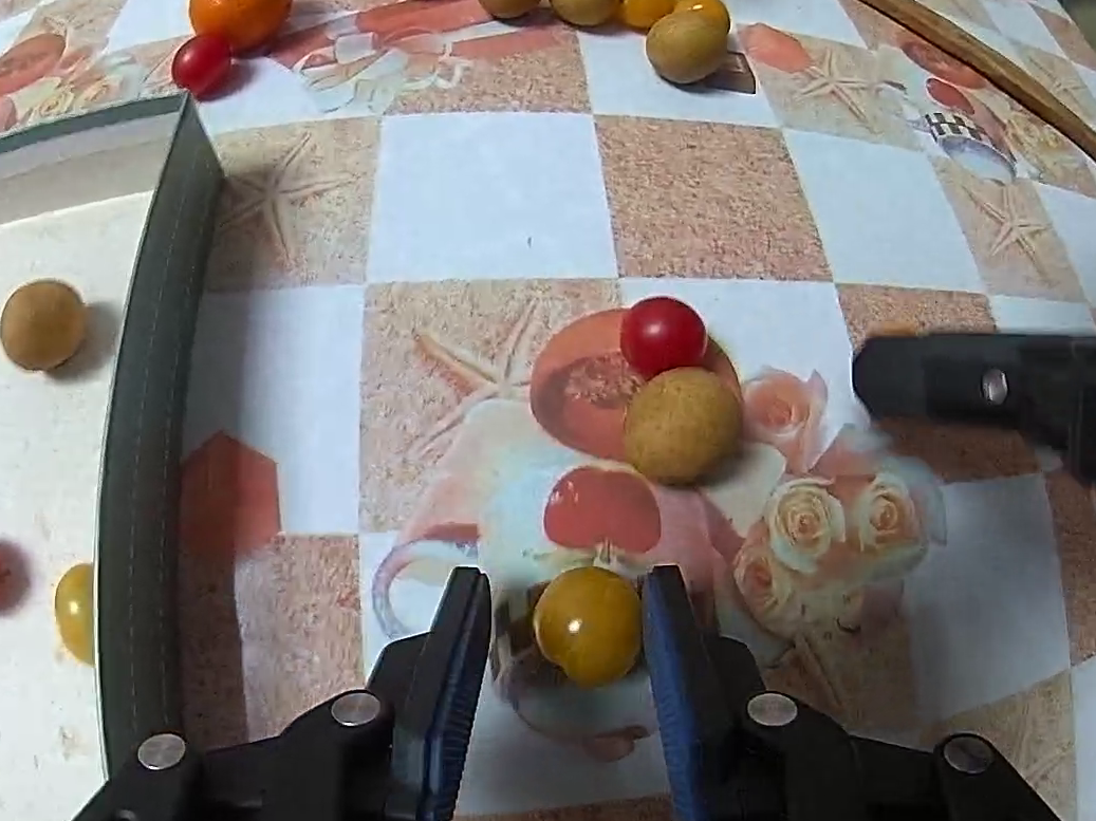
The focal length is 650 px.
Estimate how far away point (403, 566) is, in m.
0.137
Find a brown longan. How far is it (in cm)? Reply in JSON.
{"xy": [681, 426], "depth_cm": 13.5}
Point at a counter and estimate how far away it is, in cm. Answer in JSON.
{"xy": [488, 204], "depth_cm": 17.4}
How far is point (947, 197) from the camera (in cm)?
20.4
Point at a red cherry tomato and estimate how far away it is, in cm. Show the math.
Pixel: (665, 336)
Edges: (619, 345), (704, 323)
Span in pixels = sqrt((704 - 619)^2 + (345 - 323)^2) = 88 px
Actual span ≈ 2.1 cm
Distance = focal length * actual span / span in pixels = 650 * 2.1 / 88 = 15.5 cm
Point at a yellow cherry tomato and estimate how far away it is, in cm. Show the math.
Pixel: (589, 627)
Edges: (586, 565), (586, 687)
Span in pixels = 687 - 565 = 122 px
Actual span ≈ 2.2 cm
Distance = focal length * actual span / span in pixels = 650 * 2.2 / 122 = 11.7 cm
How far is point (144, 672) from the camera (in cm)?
10.4
